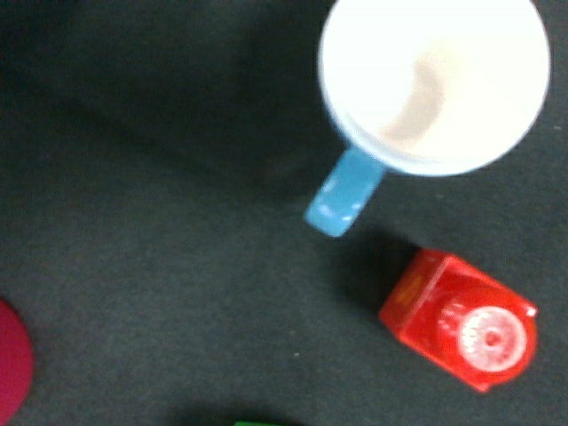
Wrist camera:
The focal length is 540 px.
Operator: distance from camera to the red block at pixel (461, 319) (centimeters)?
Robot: 15.0
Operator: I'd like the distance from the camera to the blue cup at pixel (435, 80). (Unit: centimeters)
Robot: 19.5
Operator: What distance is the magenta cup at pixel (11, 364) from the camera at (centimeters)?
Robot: 18.9
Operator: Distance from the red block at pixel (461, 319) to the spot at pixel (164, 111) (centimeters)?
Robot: 13.0
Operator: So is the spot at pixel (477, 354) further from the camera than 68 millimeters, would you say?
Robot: Yes
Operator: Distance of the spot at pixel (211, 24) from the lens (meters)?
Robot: 0.206
